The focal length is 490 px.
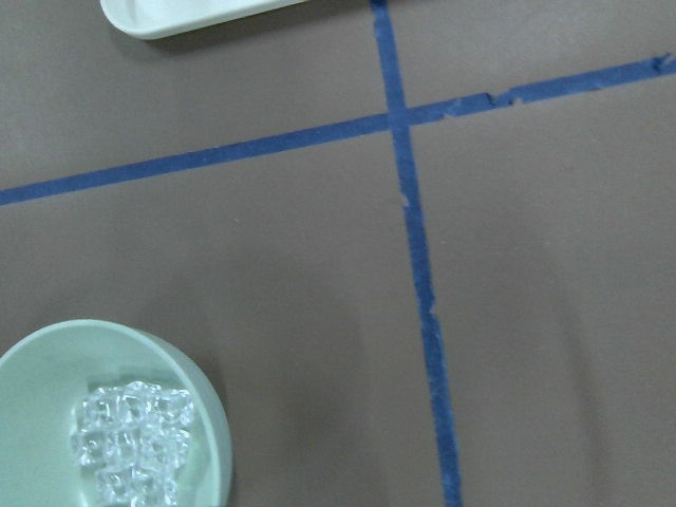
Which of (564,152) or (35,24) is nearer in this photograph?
(564,152)

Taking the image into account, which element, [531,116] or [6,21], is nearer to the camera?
[531,116]

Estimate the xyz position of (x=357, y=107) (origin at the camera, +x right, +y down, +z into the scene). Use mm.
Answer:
(10, -80, 271)

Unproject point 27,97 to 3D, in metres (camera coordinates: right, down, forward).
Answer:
(-0.203, -0.101, 0.317)

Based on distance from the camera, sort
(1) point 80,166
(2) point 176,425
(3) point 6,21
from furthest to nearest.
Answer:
1. (3) point 6,21
2. (1) point 80,166
3. (2) point 176,425

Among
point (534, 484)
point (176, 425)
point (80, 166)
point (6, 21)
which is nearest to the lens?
point (534, 484)

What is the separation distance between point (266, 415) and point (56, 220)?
17.9 centimetres

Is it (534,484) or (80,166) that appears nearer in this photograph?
(534,484)

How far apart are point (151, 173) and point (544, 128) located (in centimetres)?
22.3

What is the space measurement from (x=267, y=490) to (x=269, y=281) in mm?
113

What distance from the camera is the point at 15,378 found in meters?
0.24

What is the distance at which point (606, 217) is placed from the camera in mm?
241

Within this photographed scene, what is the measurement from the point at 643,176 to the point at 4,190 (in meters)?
0.37

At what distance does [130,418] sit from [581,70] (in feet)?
1.00

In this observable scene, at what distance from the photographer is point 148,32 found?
28.8 cm

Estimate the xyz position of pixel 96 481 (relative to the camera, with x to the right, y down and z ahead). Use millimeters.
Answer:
(-136, 128, 272)

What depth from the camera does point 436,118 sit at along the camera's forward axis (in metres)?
0.26

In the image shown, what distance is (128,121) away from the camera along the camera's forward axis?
0.30 meters

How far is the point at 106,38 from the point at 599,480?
373 millimetres

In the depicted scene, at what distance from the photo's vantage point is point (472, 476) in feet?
0.80

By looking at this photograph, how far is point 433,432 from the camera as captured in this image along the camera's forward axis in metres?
0.25

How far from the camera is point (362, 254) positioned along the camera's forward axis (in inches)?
10.37

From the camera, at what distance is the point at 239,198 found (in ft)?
0.92
